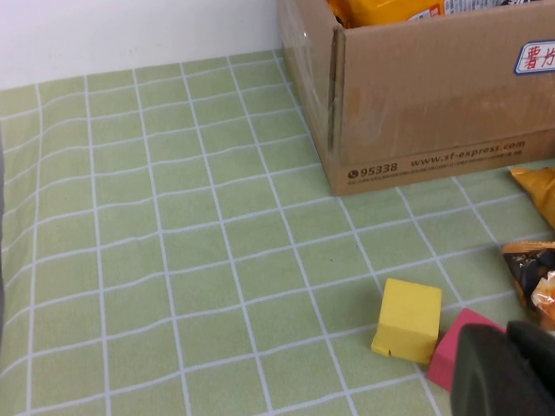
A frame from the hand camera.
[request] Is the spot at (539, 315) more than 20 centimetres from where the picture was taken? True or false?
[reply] true
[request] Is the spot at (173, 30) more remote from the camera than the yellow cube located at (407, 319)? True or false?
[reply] true
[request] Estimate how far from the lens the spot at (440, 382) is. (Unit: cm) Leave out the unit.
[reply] 36.7
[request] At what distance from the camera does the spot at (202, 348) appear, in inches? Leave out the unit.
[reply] 15.5
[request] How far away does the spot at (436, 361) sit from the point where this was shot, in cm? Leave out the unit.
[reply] 35.4
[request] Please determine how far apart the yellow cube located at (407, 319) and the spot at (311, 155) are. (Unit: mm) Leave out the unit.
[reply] 210
